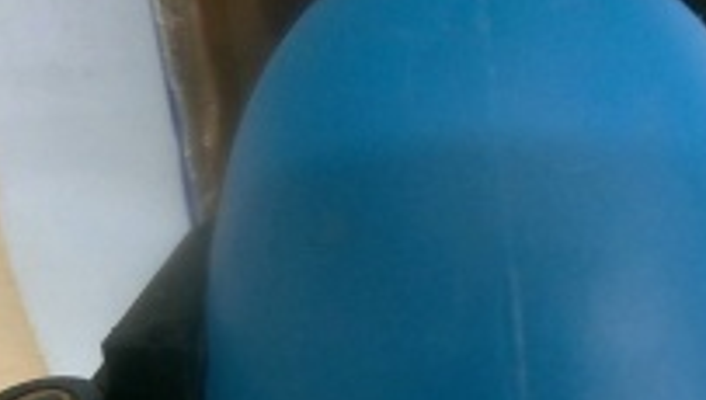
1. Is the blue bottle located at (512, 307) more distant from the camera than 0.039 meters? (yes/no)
Yes
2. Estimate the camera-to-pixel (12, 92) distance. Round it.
0.29 meters
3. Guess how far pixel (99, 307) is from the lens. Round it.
0.32 meters
